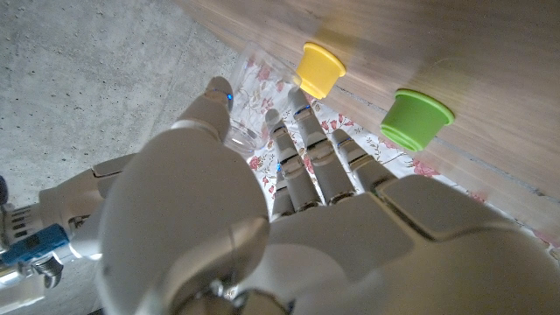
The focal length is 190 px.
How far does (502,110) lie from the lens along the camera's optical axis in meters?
0.111

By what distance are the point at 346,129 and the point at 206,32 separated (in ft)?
1.921

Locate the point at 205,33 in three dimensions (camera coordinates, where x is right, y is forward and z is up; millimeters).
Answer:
(-253, 701, 428)

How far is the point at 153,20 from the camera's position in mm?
587

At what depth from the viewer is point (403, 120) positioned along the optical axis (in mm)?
160

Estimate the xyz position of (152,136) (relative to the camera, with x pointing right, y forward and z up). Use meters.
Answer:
(-0.484, 0.768, 0.098)

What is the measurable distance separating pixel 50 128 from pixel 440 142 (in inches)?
35.82

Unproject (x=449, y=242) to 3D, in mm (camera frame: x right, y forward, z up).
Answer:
(45, 50, -19)

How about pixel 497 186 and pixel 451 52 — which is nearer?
pixel 451 52

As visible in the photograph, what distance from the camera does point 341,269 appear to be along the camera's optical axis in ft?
0.173

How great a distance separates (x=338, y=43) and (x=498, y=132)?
129 millimetres

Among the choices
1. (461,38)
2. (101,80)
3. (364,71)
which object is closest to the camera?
(461,38)

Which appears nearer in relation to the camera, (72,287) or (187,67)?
(187,67)

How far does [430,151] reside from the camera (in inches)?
11.78

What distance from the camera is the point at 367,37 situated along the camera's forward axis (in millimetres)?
128

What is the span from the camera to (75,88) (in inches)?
21.75

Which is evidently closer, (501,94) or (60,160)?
(501,94)

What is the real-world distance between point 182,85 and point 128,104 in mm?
189

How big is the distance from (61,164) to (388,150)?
0.976 metres

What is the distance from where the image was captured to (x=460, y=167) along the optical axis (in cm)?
27.9

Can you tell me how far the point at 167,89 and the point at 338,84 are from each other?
0.667 metres

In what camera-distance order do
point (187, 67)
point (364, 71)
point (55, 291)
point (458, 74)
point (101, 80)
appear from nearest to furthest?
point (458, 74)
point (364, 71)
point (101, 80)
point (187, 67)
point (55, 291)

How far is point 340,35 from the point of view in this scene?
14.8cm
